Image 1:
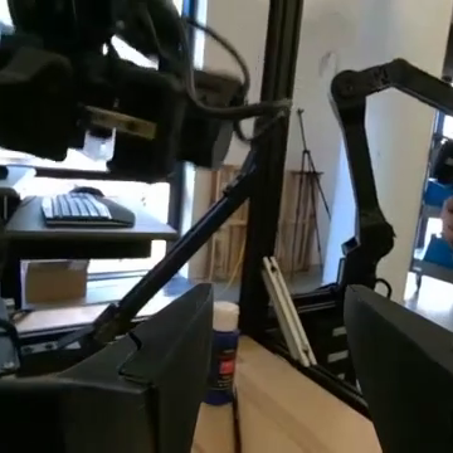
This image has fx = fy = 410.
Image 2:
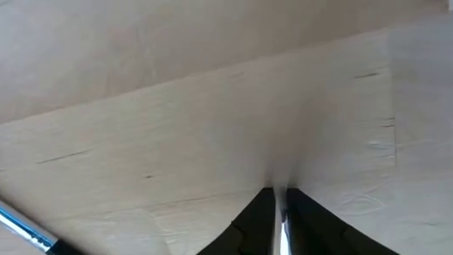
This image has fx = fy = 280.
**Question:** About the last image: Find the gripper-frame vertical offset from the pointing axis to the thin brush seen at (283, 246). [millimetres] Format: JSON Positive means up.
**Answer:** {"up_mm": -20}

